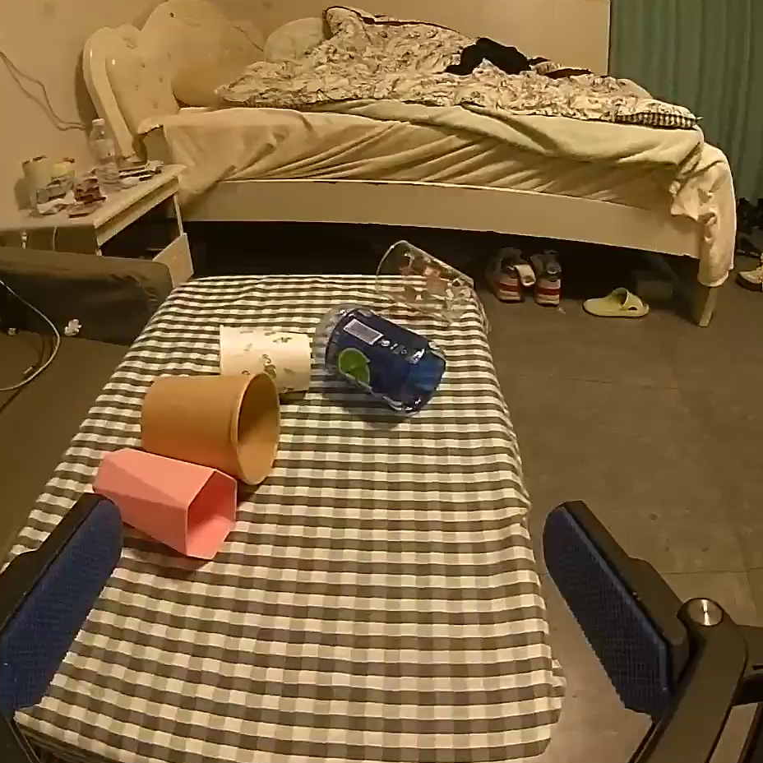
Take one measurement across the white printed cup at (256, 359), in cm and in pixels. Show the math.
True size ~ 8.3 cm
Edge pixels: (219, 356), (311, 365)
Apparent size = sqrt((311 - 219)**2 + (365 - 356)**2) = 92 px
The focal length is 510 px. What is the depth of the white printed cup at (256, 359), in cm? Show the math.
Depth = focal length * true size / apparent size = 510 * 8.3 / 92 = 46.0 cm
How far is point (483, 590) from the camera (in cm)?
30.2
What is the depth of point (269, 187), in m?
1.52
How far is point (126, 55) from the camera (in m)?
1.44
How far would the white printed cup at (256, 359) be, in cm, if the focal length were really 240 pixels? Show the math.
Depth = focal length * true size / apparent size = 240 * 8.3 / 92 = 21.7 cm
